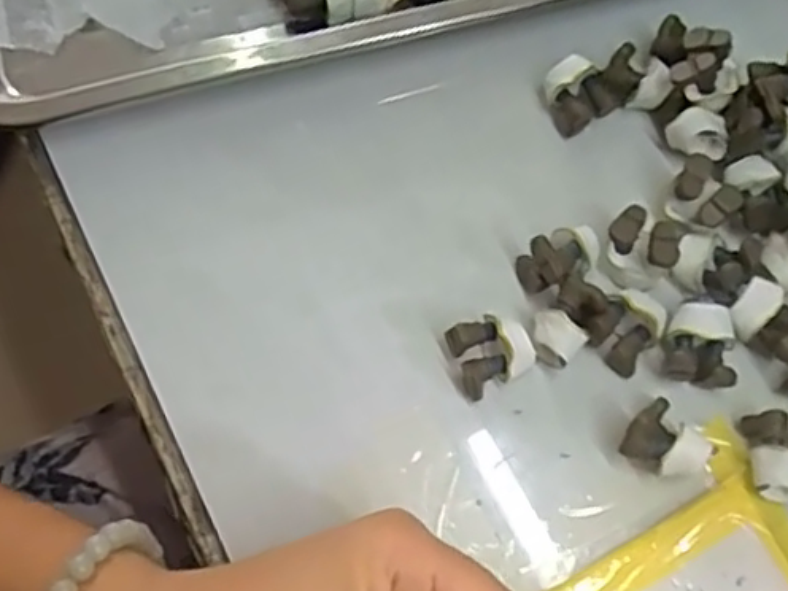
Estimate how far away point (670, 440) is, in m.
0.287
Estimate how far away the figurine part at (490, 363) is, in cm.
31.1
